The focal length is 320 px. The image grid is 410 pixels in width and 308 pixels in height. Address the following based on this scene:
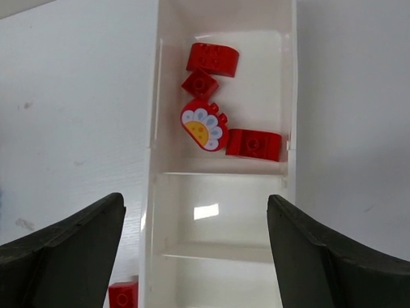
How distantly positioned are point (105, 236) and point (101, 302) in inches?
0.98

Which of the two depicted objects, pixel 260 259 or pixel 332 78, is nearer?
pixel 260 259

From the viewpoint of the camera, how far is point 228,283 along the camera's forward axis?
1.226ft

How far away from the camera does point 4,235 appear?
0.441 metres

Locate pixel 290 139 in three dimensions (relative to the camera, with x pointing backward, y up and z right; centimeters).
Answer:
(-29.4, 1.3, 7.9)

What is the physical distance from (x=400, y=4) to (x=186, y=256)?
381mm

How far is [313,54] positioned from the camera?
1.271 ft

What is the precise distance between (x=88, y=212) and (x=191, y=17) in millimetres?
327

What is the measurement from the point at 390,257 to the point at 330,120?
32.2 centimetres

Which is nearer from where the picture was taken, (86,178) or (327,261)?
(327,261)

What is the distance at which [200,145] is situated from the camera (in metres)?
0.364

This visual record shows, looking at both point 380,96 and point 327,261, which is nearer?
point 327,261

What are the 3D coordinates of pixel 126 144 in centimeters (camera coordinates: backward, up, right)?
(-42.0, 1.2, -10.3)

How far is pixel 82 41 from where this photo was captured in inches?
17.72

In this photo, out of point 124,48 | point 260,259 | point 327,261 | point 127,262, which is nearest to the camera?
point 327,261

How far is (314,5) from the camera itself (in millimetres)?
394

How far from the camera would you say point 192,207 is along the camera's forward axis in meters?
0.392

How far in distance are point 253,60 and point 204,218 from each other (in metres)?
0.204

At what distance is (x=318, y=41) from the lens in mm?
388

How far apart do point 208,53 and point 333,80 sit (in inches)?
6.03

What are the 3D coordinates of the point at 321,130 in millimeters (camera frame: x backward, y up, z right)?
(-375, 28, 137)

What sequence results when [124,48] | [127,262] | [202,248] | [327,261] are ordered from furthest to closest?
[124,48]
[127,262]
[202,248]
[327,261]

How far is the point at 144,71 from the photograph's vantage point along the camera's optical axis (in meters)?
0.427
